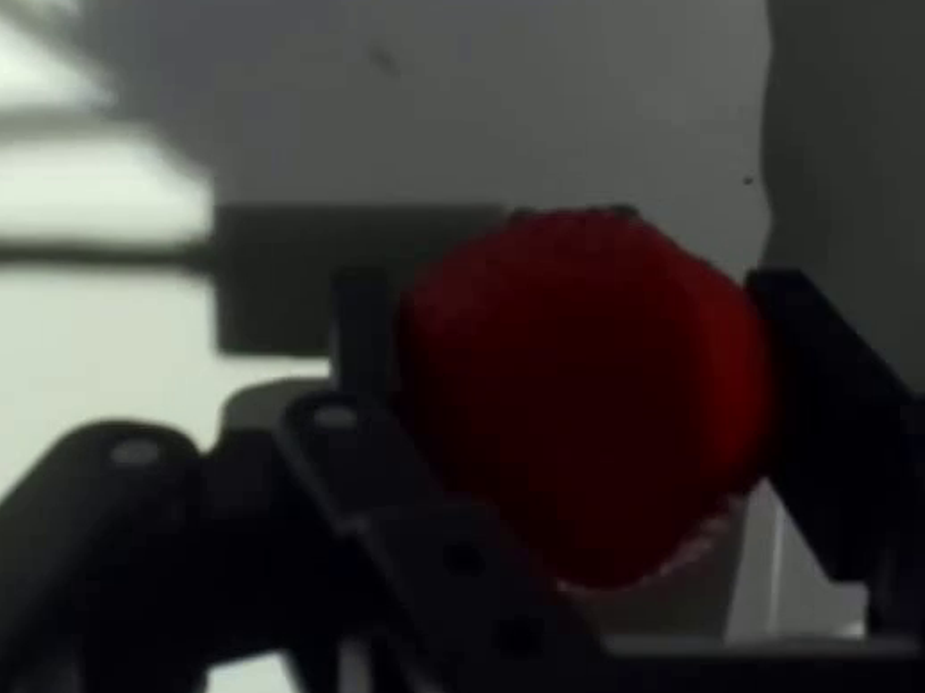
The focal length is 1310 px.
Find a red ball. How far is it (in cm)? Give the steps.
Pixel: (586, 374)
Endpoints: (468, 243), (708, 517)
Span in pixels = √((708 − 468)² + (517 − 243)²) = 364 px
Actual span ≈ 3.9 cm
Depth = focal length × actual span / span in pixels = 1310 × 3.9 / 364 = 14.0 cm
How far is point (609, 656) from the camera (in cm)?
8.8
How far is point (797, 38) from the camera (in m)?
0.178
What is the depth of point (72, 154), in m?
0.186
